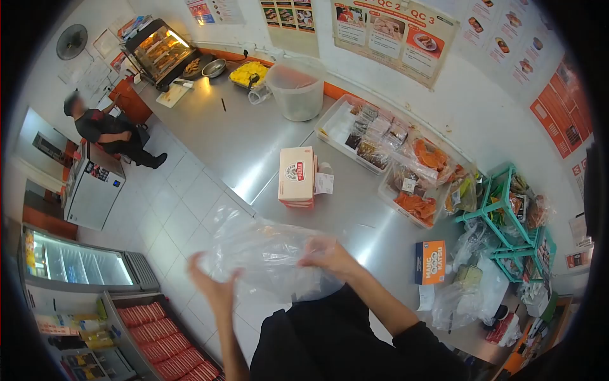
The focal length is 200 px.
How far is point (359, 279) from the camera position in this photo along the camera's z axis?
1.172 ft

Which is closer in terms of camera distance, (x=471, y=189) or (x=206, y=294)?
(x=206, y=294)

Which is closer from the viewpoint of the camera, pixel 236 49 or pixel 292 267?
pixel 292 267

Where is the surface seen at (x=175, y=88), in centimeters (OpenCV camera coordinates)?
(-99.0, -81.6, 114.9)

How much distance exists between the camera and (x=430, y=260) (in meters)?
0.59

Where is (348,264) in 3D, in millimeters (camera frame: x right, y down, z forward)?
(99, 150, 375)

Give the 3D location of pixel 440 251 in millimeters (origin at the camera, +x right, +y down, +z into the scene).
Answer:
(541, 233, 590)

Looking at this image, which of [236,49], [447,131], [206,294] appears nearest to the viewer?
[206,294]

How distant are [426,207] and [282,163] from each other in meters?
0.59

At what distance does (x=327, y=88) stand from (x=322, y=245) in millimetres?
842

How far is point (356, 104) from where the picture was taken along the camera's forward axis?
33.83 inches

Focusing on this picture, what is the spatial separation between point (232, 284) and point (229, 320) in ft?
0.28

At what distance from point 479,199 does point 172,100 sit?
1952mm

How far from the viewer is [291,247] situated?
391 millimetres

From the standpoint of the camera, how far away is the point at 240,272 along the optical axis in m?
0.38

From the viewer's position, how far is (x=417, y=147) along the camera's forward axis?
2.347 ft

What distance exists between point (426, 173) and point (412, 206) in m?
0.15

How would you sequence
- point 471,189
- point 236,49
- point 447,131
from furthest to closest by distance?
1. point 236,49
2. point 447,131
3. point 471,189

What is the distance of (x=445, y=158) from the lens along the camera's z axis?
0.68 meters

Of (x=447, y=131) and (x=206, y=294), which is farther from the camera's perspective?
(x=447, y=131)

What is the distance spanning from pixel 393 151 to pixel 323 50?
20.87 inches

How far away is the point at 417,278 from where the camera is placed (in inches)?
24.11

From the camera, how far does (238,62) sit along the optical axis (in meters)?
1.09
